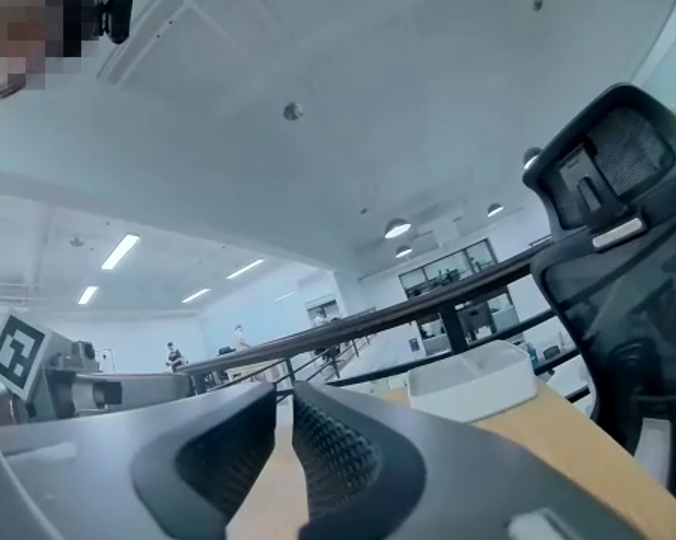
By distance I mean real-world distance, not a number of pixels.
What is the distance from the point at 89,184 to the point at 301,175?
298.0 centimetres

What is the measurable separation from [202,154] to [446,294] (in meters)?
2.573

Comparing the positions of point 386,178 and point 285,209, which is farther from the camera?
point 386,178

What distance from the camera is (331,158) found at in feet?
11.317

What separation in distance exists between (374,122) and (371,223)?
9.185ft

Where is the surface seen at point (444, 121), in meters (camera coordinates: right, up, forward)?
(1.919, 2.487, 3.471)

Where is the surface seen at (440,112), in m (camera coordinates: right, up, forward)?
(1.762, 2.510, 3.263)

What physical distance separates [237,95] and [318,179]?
1.942 metres

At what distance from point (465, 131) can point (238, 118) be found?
4014 millimetres

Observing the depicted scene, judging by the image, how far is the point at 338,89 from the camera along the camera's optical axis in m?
2.432

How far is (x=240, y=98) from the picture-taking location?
2.038 meters

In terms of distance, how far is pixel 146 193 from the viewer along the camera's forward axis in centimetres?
131.0

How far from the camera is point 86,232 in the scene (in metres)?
2.270

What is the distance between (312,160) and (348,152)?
1.979 ft

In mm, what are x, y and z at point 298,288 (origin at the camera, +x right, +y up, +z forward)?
(-947, -444, 5516)

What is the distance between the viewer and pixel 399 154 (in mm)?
3896

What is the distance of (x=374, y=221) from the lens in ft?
18.754

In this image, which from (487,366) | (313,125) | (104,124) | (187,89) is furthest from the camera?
(313,125)

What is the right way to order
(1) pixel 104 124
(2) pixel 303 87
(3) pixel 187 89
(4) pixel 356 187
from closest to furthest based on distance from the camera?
1. (1) pixel 104 124
2. (3) pixel 187 89
3. (2) pixel 303 87
4. (4) pixel 356 187

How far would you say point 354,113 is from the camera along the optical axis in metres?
2.850

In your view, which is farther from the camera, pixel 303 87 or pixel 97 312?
pixel 97 312

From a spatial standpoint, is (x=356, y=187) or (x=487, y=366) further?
(x=356, y=187)

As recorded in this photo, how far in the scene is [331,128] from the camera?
2.938m
